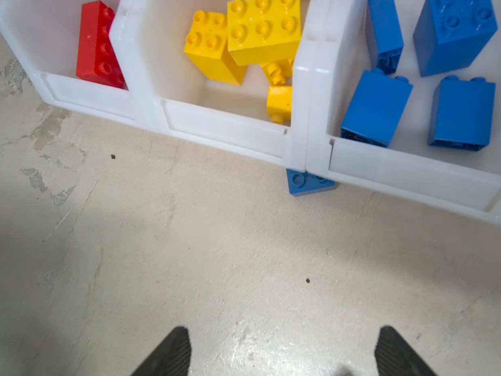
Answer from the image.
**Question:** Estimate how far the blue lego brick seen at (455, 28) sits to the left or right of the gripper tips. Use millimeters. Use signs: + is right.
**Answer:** 100

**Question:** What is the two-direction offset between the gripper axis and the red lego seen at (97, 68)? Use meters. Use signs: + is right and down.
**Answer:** [-0.157, -0.070]

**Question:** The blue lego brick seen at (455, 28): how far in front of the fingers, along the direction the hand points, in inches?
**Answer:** 4.5

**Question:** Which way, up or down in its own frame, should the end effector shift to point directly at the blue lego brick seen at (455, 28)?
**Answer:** up

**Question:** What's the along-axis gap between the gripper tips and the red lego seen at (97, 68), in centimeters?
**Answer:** 19.3

